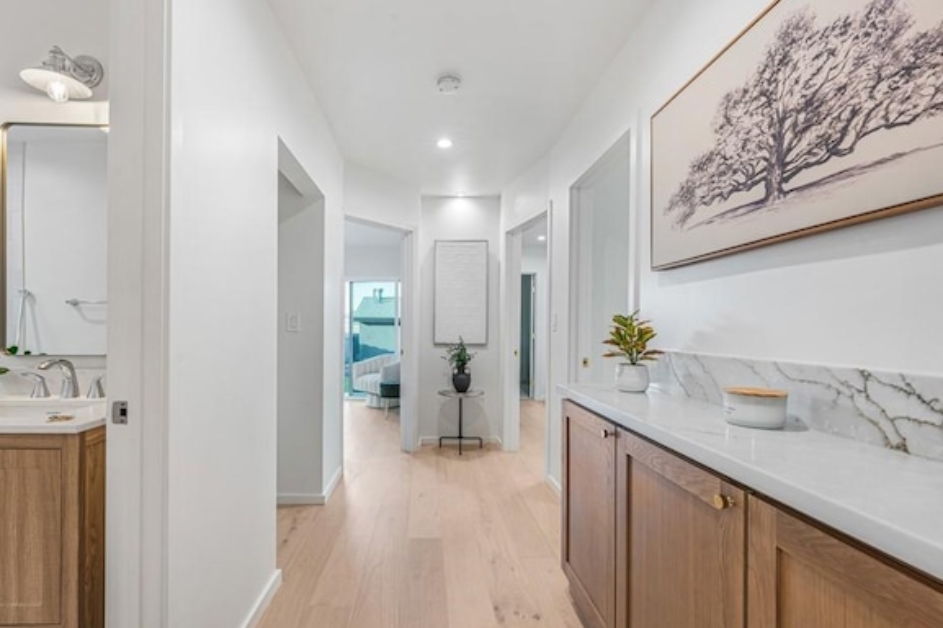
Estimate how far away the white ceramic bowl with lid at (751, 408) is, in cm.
101.4
